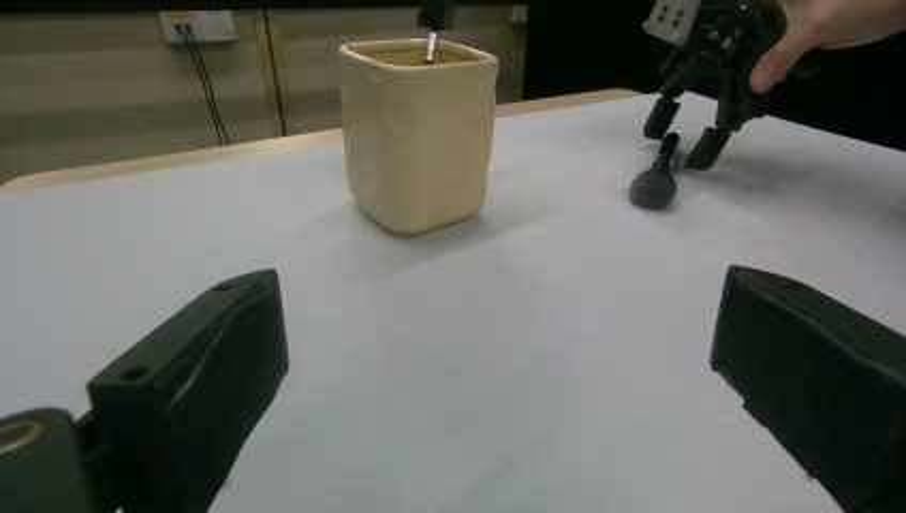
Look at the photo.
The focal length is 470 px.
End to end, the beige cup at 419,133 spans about 13.6 centimeters.
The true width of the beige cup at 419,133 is 9.5 centimeters.
